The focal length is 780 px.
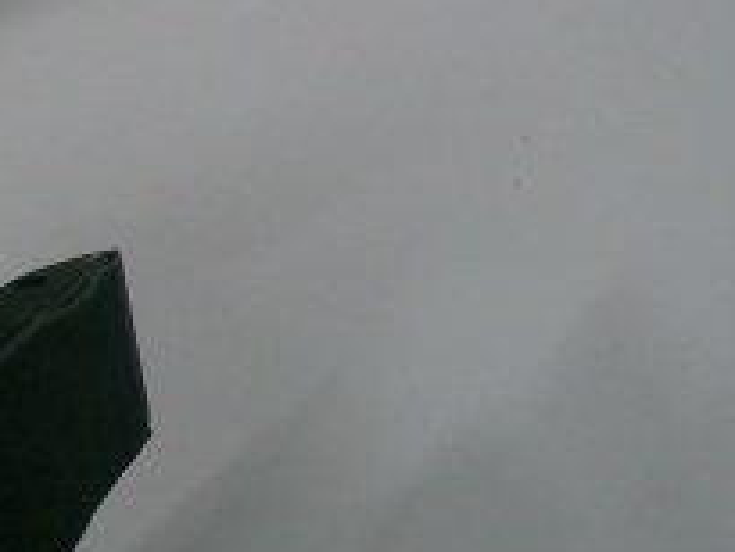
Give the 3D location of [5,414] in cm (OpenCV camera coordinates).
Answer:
(-3.3, 1.3, 7.3)

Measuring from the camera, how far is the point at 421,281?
0.148 metres

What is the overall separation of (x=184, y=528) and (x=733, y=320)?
0.107 m

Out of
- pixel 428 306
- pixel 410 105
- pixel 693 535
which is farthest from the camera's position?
pixel 410 105

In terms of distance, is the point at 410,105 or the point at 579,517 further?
the point at 410,105

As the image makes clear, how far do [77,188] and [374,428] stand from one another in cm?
7.6

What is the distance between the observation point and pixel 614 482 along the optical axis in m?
0.128

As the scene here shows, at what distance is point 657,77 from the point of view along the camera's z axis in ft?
0.597

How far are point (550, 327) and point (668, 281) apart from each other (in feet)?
0.092

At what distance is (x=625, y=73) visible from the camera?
18.2 centimetres

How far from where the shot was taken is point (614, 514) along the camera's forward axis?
0.410 feet

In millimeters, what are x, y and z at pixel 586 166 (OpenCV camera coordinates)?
(47, -24, 166)

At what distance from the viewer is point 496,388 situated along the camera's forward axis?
13.7 centimetres

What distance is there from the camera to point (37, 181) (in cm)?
15.7

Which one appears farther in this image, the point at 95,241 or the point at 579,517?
the point at 95,241

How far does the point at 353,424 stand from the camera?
0.132 metres

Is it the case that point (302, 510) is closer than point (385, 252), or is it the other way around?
point (302, 510)

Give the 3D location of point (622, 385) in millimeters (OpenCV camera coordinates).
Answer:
(47, 20, 138)

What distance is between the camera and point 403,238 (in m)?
0.153

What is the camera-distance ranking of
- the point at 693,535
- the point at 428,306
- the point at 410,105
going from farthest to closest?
the point at 410,105 > the point at 428,306 > the point at 693,535

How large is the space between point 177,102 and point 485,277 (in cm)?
7.6

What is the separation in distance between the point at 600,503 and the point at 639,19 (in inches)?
4.96

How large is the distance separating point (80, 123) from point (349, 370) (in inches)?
3.07
